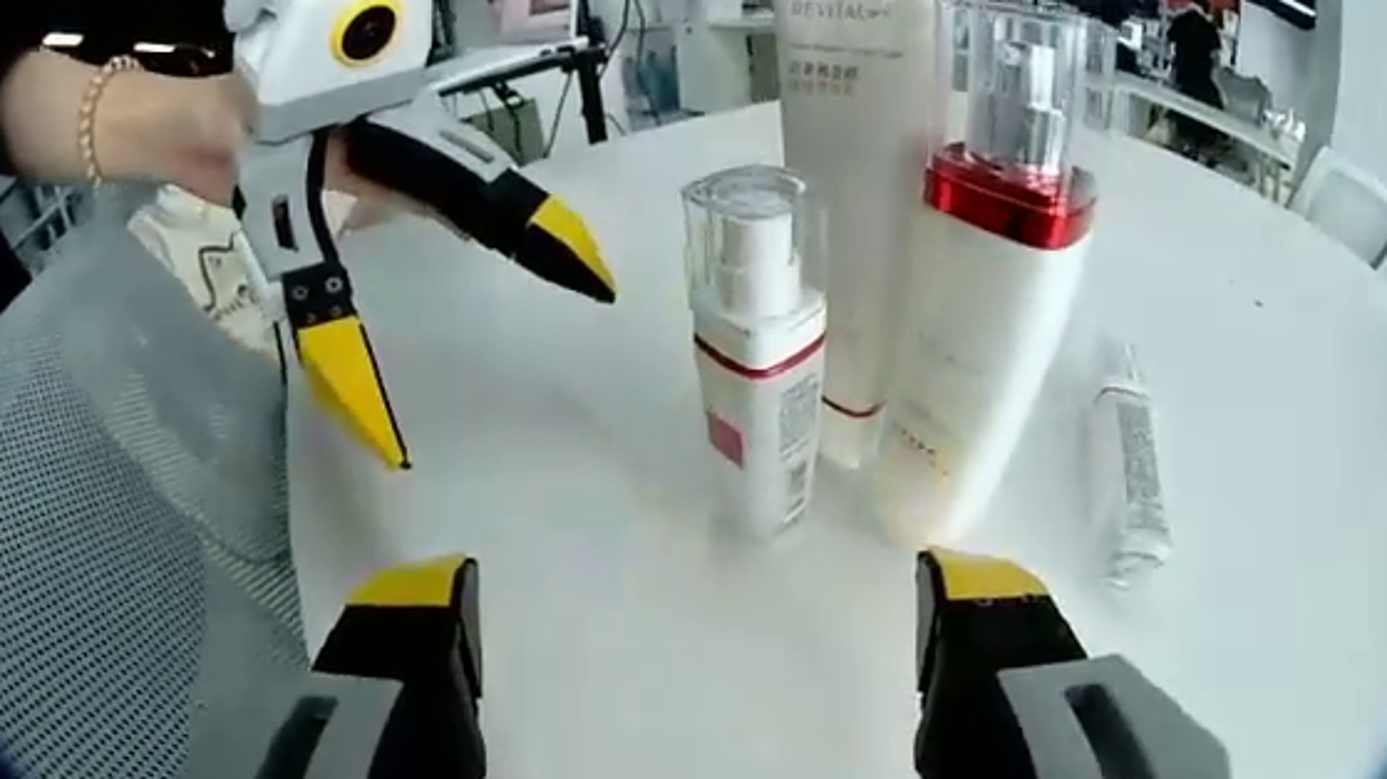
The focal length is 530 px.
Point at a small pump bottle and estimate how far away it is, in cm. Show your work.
Position in the image: (758, 356)
Edge pixels: (696, 358), (822, 345)
Size in the image = sqrt((822 - 696)**2 + (358 - 345)**2) = 127 px
Actual size ~ 3.2 cm
Distance from the camera = focal length * actual size / size in the image = 530 * 3.2 / 127 = 13.4 cm
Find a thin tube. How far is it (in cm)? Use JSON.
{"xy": [1122, 467], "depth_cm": 14.1}
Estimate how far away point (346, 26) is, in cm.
12.4
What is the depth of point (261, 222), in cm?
12.6
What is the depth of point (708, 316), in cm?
13.0
